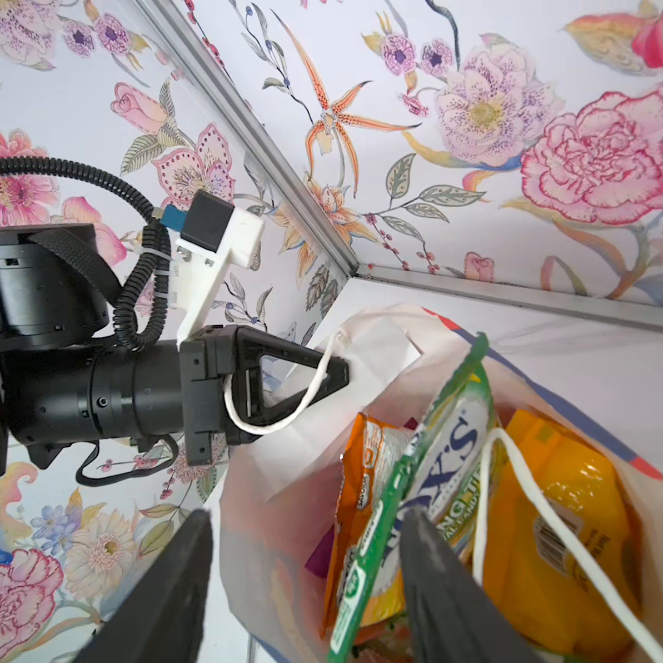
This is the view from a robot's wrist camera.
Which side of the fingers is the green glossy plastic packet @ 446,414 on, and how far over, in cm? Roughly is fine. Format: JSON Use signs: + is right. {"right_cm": 7}
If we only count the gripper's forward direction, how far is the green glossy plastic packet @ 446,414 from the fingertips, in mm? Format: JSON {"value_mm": 67}
